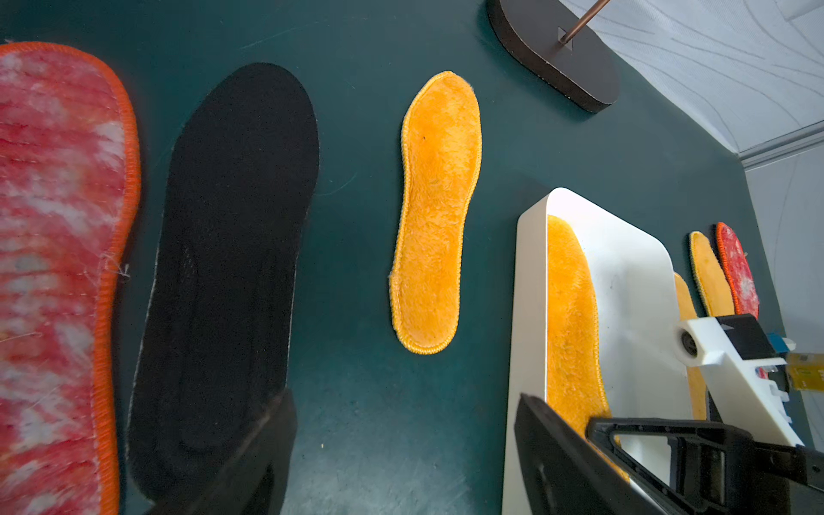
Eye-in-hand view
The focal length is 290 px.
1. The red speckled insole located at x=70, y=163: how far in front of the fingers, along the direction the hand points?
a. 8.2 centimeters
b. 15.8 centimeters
a
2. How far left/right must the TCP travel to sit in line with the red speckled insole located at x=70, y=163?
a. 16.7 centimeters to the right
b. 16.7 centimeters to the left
b
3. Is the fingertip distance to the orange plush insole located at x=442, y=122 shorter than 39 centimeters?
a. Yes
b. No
a
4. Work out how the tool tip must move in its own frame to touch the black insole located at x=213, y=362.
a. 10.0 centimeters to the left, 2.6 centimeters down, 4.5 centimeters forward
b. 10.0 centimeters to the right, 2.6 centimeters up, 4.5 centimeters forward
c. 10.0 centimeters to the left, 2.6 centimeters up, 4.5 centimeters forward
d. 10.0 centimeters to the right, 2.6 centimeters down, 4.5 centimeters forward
a
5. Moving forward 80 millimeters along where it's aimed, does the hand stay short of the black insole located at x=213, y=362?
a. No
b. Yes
a
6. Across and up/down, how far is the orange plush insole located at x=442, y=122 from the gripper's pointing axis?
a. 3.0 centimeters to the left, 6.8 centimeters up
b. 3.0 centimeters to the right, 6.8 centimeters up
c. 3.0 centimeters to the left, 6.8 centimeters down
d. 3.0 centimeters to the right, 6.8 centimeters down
b
